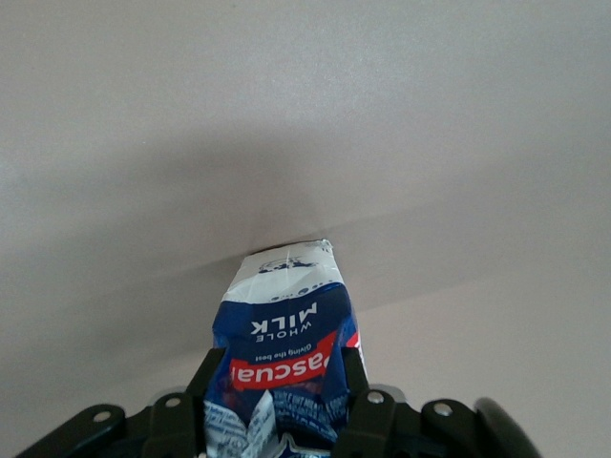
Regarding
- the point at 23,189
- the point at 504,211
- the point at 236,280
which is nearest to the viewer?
the point at 236,280

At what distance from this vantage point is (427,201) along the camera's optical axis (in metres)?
0.306

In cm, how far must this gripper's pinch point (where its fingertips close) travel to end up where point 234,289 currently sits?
4.7

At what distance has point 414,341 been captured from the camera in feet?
1.129

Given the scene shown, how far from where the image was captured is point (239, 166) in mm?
283

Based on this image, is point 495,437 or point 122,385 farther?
point 122,385

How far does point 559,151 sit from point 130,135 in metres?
0.341

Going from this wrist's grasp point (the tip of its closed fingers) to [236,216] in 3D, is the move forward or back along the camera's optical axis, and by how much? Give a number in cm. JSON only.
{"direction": "forward", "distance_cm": 13.0}

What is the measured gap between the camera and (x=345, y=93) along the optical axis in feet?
0.901

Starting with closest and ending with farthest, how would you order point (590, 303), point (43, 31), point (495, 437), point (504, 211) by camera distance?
point (495, 437), point (43, 31), point (504, 211), point (590, 303)

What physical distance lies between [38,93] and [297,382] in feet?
0.886

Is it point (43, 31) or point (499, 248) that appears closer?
point (43, 31)

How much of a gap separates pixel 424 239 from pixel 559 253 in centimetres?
13.1

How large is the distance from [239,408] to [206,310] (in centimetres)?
21.0

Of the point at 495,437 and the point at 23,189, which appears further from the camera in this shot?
the point at 23,189

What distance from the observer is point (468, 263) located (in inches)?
12.85

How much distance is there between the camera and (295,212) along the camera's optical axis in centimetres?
29.7

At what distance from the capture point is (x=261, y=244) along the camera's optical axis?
302 mm

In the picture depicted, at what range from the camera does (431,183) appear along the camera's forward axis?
301mm

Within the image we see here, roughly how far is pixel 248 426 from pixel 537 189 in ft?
1.012

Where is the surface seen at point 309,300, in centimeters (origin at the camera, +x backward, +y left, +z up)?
(-16.7, -0.1, -3.1)

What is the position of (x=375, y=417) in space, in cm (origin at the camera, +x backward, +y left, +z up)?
(-10.4, -1.9, -5.3)

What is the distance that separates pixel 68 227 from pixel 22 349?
0.119 metres

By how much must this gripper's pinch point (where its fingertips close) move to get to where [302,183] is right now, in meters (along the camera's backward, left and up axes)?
(-0.127, -0.006, 0.097)

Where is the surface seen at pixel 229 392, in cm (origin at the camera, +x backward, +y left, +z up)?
(-12.0, 2.6, -5.3)

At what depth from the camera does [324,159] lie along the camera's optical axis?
0.943ft

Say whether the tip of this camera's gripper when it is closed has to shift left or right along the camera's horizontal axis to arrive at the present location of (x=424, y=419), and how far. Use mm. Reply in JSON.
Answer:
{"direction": "right", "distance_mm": 44}
